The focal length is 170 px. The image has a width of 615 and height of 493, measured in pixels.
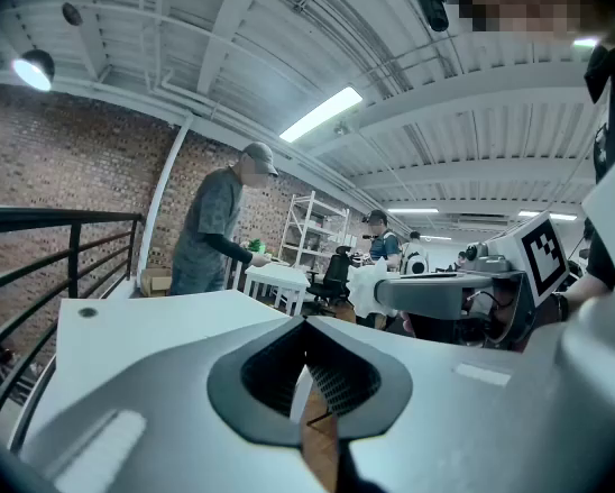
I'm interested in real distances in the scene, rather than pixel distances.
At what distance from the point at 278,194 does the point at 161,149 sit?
1663 mm

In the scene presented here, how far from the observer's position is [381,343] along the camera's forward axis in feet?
0.242

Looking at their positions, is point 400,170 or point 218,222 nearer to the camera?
point 218,222

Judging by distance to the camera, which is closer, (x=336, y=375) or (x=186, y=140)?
(x=336, y=375)

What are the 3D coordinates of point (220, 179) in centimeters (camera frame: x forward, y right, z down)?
(75.9, -43.9, -33.6)

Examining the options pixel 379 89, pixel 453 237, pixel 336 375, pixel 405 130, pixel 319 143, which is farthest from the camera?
pixel 453 237

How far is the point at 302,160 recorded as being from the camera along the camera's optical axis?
8.256 feet

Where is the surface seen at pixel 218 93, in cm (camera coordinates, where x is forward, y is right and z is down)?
(152.9, -114.4, -192.9)

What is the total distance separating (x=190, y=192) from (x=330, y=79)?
203.4 centimetres

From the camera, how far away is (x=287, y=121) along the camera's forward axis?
2050mm

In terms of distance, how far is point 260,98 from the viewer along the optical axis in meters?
1.649

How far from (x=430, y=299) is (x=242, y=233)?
90.72 inches

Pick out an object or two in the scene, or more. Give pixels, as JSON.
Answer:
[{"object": "tabletop", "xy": [137, 331]}]

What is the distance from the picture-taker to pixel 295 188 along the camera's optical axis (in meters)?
2.624

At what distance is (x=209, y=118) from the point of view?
1.624m

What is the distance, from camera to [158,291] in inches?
53.25

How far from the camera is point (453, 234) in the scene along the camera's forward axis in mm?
3627

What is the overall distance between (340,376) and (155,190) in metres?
2.290
